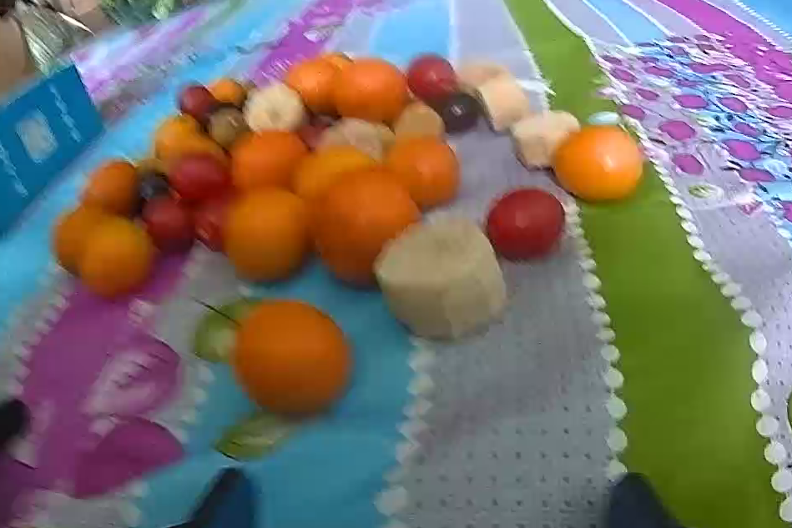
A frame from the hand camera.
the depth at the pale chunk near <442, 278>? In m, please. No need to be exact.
The camera is 0.15 metres from the pale chunk near <442, 278>.
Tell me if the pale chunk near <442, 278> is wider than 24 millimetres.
Yep
